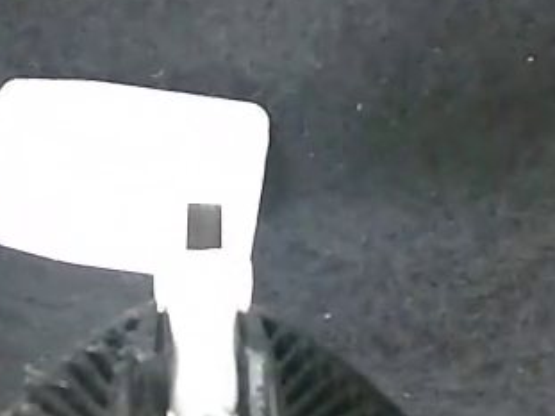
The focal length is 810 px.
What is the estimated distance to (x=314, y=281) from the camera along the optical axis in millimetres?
172

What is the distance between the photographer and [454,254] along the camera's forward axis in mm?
167

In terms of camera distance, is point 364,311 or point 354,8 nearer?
point 354,8

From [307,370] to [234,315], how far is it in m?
0.02

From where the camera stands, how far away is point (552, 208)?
0.16m

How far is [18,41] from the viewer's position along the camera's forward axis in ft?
0.46

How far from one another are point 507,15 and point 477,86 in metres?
0.01

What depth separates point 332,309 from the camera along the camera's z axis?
0.18 m

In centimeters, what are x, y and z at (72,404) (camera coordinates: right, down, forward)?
(-2.6, 2.5, 10.3)

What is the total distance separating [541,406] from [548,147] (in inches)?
2.89

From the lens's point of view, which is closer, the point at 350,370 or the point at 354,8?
the point at 350,370

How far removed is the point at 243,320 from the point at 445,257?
0.06 metres

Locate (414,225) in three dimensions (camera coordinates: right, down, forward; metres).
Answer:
(0.027, 0.004, 0.163)

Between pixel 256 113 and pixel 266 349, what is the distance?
1.75 inches

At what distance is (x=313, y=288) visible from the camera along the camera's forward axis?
17.4cm

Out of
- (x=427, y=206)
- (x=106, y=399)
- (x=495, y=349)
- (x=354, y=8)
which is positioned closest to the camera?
(x=106, y=399)

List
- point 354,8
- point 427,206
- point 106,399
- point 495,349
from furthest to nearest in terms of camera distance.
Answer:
1. point 495,349
2. point 427,206
3. point 354,8
4. point 106,399

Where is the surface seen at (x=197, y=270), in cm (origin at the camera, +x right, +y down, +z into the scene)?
(-1.3, 1.0, 12.9)

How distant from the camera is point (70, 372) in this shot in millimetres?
110

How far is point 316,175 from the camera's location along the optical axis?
6.14 inches

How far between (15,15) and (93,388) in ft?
0.22

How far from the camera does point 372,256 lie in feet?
0.55

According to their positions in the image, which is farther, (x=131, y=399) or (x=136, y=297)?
(x=136, y=297)
